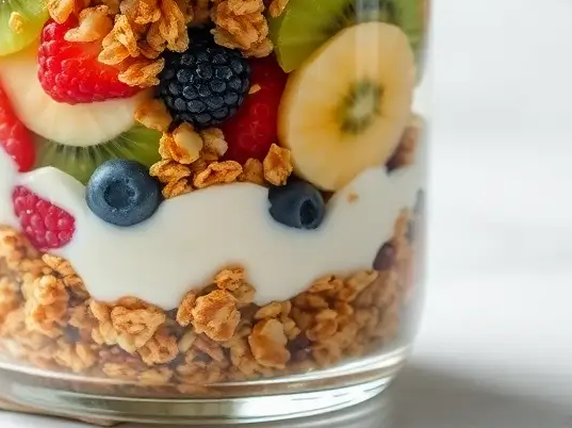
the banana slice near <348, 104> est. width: 0.031m
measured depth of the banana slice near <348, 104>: 0.470m
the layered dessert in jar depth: 0.451m
